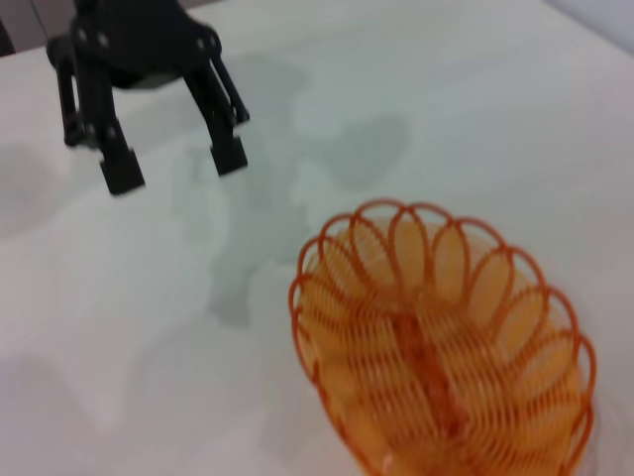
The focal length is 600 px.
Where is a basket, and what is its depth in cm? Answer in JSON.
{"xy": [450, 364], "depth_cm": 32.2}
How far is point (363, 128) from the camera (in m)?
0.508
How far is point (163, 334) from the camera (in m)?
0.372
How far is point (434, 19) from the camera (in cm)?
63.2
